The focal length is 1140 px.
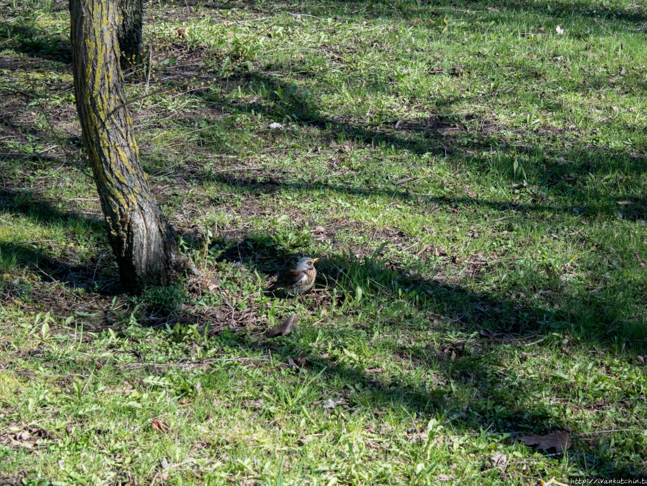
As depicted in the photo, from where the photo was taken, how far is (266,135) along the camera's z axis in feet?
45.5

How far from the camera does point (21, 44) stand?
667 inches

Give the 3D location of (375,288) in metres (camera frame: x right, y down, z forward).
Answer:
(0.44, 0.38, 9.66)

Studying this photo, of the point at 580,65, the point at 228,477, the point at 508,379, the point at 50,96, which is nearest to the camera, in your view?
the point at 228,477

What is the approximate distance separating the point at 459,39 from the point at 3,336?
37.6 ft

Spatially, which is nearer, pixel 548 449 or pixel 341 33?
pixel 548 449

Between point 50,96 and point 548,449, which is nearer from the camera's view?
point 548,449

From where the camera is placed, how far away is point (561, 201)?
11.8 metres

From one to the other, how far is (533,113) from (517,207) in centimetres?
318

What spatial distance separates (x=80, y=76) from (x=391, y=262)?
3.46 meters

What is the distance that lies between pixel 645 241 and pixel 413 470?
4.80m

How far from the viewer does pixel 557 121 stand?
14.3 metres

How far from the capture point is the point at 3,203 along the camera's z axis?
11.0m

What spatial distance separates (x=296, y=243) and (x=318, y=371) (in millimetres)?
2461

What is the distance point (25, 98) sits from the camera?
14.7 m

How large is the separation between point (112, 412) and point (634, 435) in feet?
10.8

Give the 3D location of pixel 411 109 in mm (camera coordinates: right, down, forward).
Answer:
(1147, -1743, 14956)

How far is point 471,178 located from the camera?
12.6 metres

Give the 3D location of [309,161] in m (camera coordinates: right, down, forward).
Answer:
(-0.16, -0.94, 13.12)

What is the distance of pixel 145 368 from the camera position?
7.84m

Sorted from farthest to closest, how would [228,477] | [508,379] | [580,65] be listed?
[580,65]
[508,379]
[228,477]

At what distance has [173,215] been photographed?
11.2 m

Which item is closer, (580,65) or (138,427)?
(138,427)
